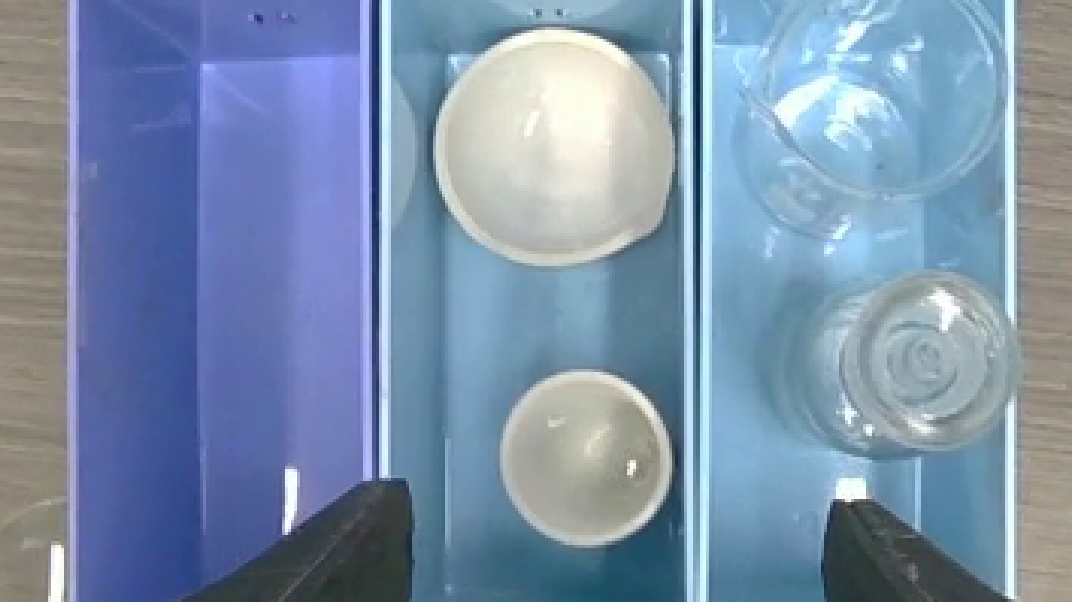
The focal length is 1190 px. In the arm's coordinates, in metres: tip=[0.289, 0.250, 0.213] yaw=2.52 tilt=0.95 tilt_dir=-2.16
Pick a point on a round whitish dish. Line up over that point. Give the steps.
Round whitish dish: pixel (552, 131)
Going straight down, the gripper lands at: (652, 507)
Gap right in the picture ≈ -0.029 m
Gap up in the picture ≈ 0.102 m
Picture right, in the arm's axes = (cos(yaw), sin(yaw)) = (cos(2.52), sin(2.52)) = (-0.813, 0.582)
Picture up, in the arm's axes = (-sin(yaw), cos(yaw)) = (-0.582, -0.813)
Move = gap right × picture right + gap up × picture up = -0.029 × (-0.813, 0.582) + 0.102 × (-0.582, -0.813) = (-0.036, -0.100) m
New position = tip + move = (0.289, 0.250) + (-0.036, -0.100) = (0.253, 0.150) m
Distance to move = √((-0.036)² + (-0.100)²) = 0.106 m
Lined up already (within 0.02 m)? 0.106 ≥ 0.02, so no
